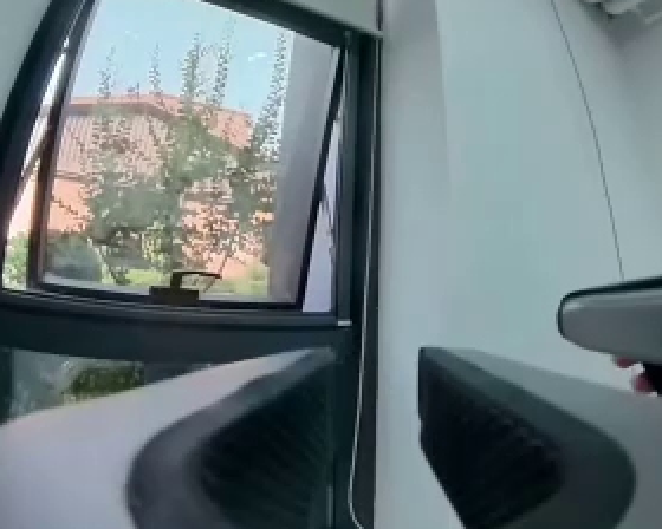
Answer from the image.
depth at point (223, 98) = 82 centimeters
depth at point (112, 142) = 74 centimeters
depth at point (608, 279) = 89 centimeters
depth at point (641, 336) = 13 centimeters
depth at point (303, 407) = 9 centimeters
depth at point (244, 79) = 83 centimeters
